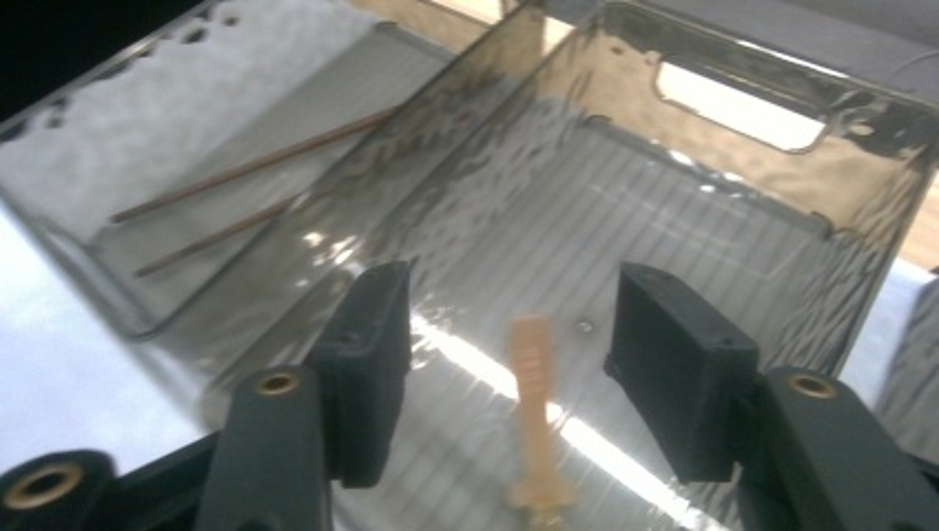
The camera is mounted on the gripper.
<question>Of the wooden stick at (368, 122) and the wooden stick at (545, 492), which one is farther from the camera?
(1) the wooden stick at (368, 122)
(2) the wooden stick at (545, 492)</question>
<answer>(1) the wooden stick at (368, 122)</answer>
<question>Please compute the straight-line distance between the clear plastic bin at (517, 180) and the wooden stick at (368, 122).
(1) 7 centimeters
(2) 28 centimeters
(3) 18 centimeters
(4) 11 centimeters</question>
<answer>(4) 11 centimeters</answer>
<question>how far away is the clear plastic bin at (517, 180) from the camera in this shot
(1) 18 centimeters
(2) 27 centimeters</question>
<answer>(2) 27 centimeters</answer>
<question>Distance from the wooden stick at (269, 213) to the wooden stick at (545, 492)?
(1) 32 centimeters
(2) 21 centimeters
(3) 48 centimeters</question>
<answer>(2) 21 centimeters</answer>
